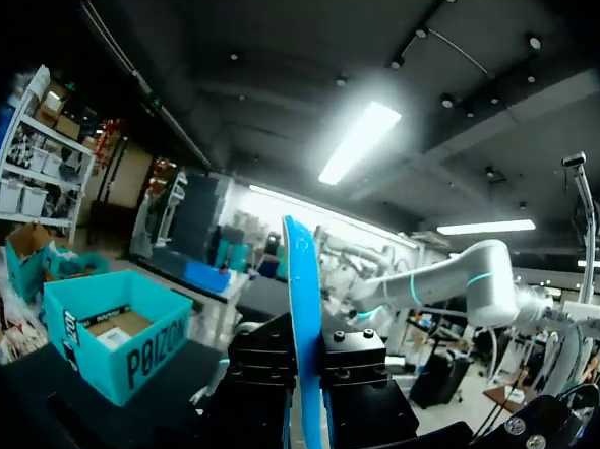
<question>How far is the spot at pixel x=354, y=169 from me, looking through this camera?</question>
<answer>4668 mm</answer>
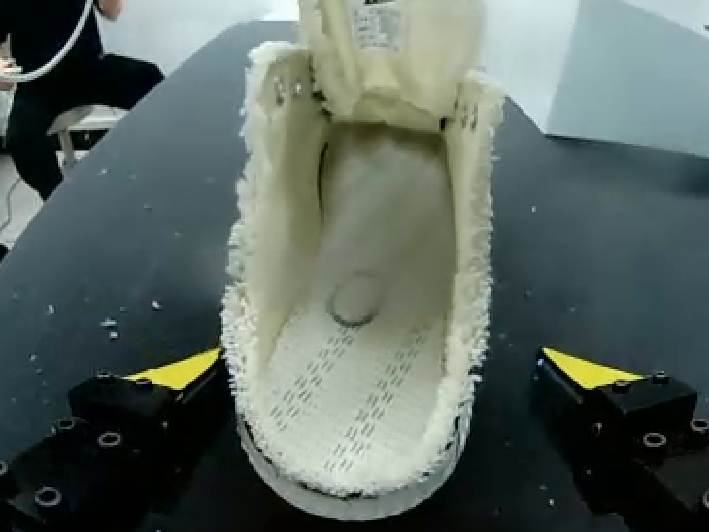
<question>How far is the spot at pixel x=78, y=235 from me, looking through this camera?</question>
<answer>198 mm</answer>
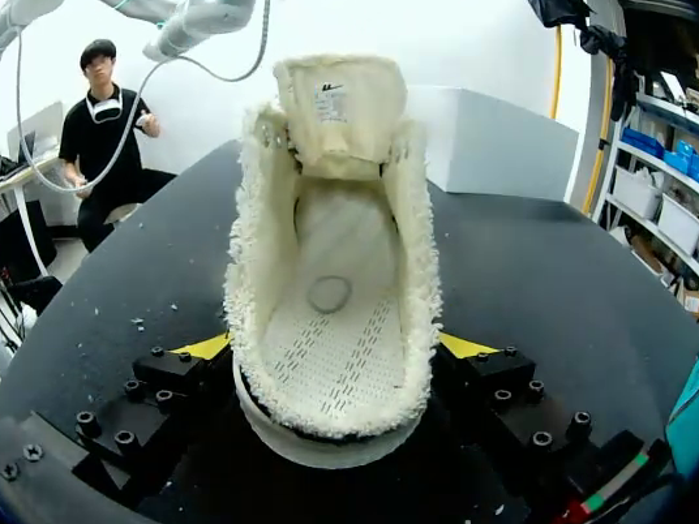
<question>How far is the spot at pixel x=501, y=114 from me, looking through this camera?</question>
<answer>290 mm</answer>
